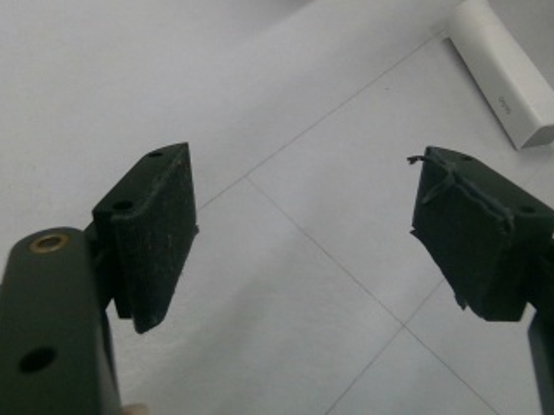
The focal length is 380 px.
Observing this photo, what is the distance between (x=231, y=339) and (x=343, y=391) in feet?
0.142

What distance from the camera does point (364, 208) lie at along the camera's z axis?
16.5cm

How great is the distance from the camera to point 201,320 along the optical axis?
0.140m

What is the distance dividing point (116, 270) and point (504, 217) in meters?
0.081

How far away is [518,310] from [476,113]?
0.142 metres

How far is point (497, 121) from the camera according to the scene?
19.0 centimetres

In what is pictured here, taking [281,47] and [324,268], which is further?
[281,47]

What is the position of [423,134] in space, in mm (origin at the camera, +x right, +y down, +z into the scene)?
(73, -37, 186)

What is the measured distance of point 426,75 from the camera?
0.676ft

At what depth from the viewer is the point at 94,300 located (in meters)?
0.063

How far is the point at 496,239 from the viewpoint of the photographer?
0.077m

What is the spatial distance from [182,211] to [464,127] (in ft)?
0.510

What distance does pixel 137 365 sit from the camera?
13.1 centimetres

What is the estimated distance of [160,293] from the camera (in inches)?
3.37

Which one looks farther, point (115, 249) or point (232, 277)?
point (232, 277)

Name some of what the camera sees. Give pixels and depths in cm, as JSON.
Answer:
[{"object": "short white tube", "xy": [511, 73], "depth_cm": 17.8}]

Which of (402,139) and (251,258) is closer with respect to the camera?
(251,258)

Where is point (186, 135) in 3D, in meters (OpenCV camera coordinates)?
(-0.044, -0.035, 0.184)
